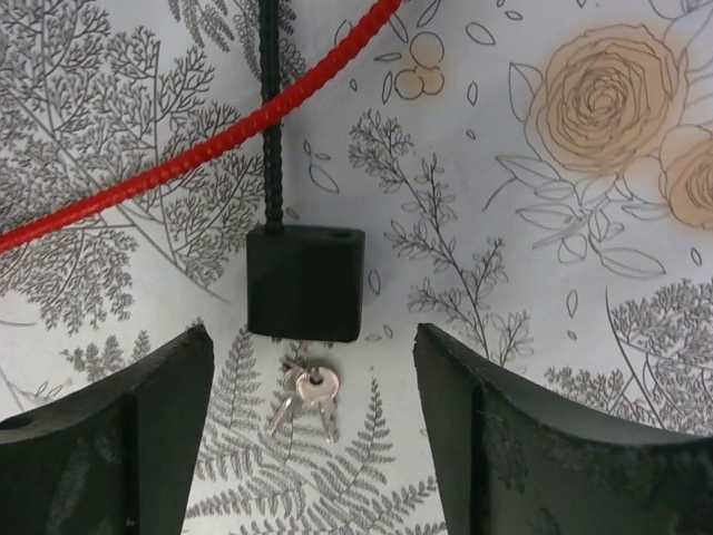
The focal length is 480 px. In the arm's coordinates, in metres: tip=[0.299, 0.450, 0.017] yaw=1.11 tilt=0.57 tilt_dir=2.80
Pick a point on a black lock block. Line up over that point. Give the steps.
Black lock block: at (302, 261)
Spot straight below the gripper: (312, 332)
Offset right in the picture ≈ -0.002 m
Offset up in the picture ≈ 0.026 m
Picture right, in the arm's axes = (cos(yaw), sin(yaw)) = (cos(1.11), sin(1.11)) = (0.445, 0.896)
Picture up, in the arm's axes = (-sin(yaw), cos(yaw)) = (-0.896, 0.445)
Move = offset right × picture right + offset up × picture up = -0.002 × (0.445, 0.896) + 0.026 × (-0.896, 0.445) = (-0.024, 0.010) m
New position = tip + move = (0.299, 0.450) + (-0.024, 0.010) = (0.275, 0.460) m
Length of the move = √((-0.024)² + 0.010²) = 0.026 m
Lined up to begin with (within 0.02 m)? 0.026 ≥ 0.02, so no
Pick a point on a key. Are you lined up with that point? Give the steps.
Key: at (319, 381)
Spot straight below the gripper: (312, 332)
Offset right in the picture ≈ 0.001 m
Offset up in the picture ≈ -0.024 m
Picture right, in the arm's axes = (cos(yaw), sin(yaw)) = (cos(1.11), sin(1.11)) = (0.445, 0.896)
Picture up, in the arm's axes = (-sin(yaw), cos(yaw)) = (-0.896, 0.445)
Move = offset right × picture right + offset up × picture up = 0.001 × (0.445, 0.896) + (-0.024) × (-0.896, 0.445) = (0.022, -0.010) m
New position = tip + move = (0.299, 0.450) + (0.022, -0.010) = (0.321, 0.440) m
Length of the move = √(0.022² + (-0.010)²) = 0.024 m
Lined up (within 0.02 m)? 0.024 ≥ 0.02, so no
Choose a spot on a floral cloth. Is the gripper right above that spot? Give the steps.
Floral cloth: at (538, 139)
Spot straight below the gripper: (312, 332)
Offset right in the picture ≈ 0.063 m
Offset up in the picture ≈ 0.057 m
Picture right, in the arm's axes = (cos(yaw), sin(yaw)) = (cos(1.11), sin(1.11)) = (0.445, 0.896)
Picture up, in the arm's axes = (-sin(yaw), cos(yaw)) = (-0.896, 0.445)
Move = offset right × picture right + offset up × picture up = 0.063 × (0.445, 0.896) + 0.057 × (-0.896, 0.445) = (-0.023, 0.082) m
New position = tip + move = (0.299, 0.450) + (-0.023, 0.082) = (0.276, 0.532) m
Length of the move = √((-0.023)² + 0.082²) = 0.085 m
Lined up (within 0.02 m)? 0.085 ≥ 0.02, so no
